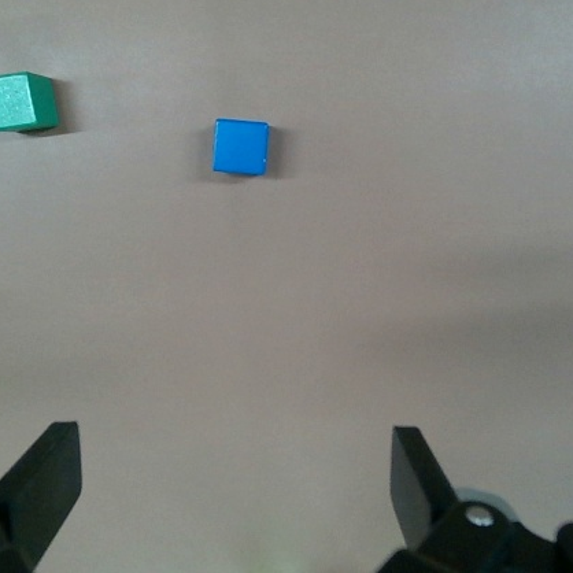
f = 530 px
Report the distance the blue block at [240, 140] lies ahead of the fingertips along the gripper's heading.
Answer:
348 mm in the pointing direction.
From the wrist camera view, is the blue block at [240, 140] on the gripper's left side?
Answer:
Yes.
